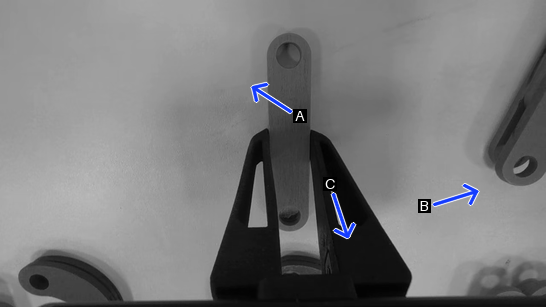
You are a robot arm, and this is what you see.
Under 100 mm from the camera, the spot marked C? yes
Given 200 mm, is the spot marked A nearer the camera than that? yes
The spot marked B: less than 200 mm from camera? yes
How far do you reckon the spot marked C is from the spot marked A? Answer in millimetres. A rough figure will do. Estimated: 74 mm.
